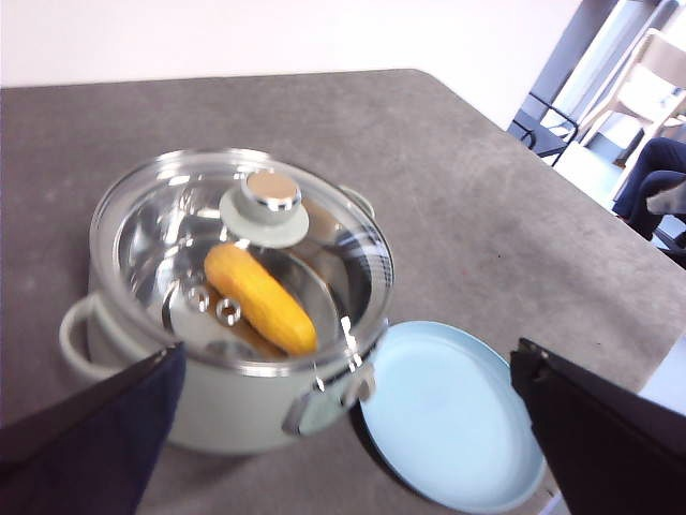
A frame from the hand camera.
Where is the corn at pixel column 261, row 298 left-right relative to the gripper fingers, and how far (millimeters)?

80 to the left

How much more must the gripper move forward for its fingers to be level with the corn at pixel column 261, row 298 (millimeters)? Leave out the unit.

280

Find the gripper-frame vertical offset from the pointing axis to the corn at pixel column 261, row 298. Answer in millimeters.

115 down

